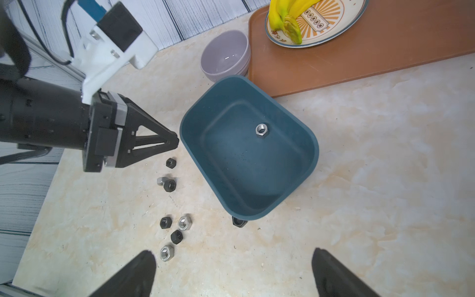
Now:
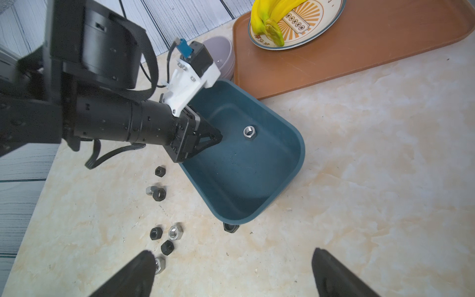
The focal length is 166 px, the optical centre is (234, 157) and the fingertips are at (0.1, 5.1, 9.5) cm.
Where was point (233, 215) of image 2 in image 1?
[242, 210]
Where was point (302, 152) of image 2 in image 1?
[316, 154]
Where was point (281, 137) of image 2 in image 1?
[294, 137]
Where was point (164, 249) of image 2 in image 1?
[173, 238]
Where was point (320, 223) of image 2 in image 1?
[328, 224]
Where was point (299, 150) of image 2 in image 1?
[313, 151]
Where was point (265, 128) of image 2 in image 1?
[278, 126]
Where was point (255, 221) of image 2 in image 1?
[264, 218]
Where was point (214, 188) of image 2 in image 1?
[225, 183]
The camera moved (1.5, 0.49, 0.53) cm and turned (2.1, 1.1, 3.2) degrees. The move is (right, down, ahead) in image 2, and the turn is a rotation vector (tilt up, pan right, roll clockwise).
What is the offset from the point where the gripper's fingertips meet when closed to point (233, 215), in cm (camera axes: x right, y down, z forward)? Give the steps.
In image 1: (242, 210)
Lens distortion: small
Corrected for the turn = (242, 210) rotated by (-2.1, -1.1, -3.2) degrees = (242, 216)
Shift in x = 242 - 233 = 9 px, too small to triangulate
Estimated depth ≈ 25.4 cm
Right of the camera ≈ -0.1 cm
Down from the camera ≈ 8.1 cm
Offset = (right, down, depth) - fingertips = (-0.1, 8.1, 25.4) - (0.1, 5.1, 9.5) = (-0.2, 3.0, 15.9) cm
Would closing now pinch that exact spot? no
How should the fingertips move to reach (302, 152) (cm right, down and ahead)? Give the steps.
In image 1: (316, 154)
Lens distortion: small
Corrected for the turn = (316, 154) rotated by (-2.1, -1.1, -3.2) degrees = (312, 156)
Shift in x = 312 - 302 = 10 px
Pixels from centre = 312 - 234 = 78 px
Depth = (focal length · move right - pixels from centre · move ahead) / shift = (166 · 1.5 - 78 · 0.53) / 10 = (249 - 41.34) / 10 = 207.66 / 10 = 20.8 cm
Right of the camera = (x - centre x) · depth / focal length = (302 - 234) · 20.8 / 166 = 8.5 cm
Down from the camera = (y - centre y) · depth / focal length = (152 - 157) · 20.8 / 166 = -0.6 cm
Offset = (right, down, depth) - fingertips = (8.5, -0.6, 20.8) - (0.1, 5.1, 9.5) = (8.4, -5.7, 11.3) cm
Would closing now pinch that exact spot? no
